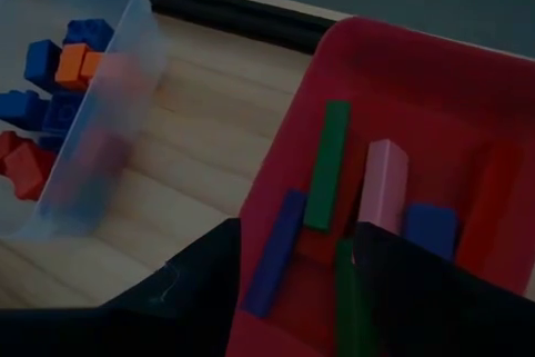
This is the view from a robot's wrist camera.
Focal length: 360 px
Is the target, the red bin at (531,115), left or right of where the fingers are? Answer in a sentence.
To line up with the red bin at (531,115), the gripper must shift right.
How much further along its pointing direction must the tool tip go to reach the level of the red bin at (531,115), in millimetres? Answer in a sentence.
Measured along the approach axis, the fingertips are short of the red bin at (531,115) by 91 millimetres.
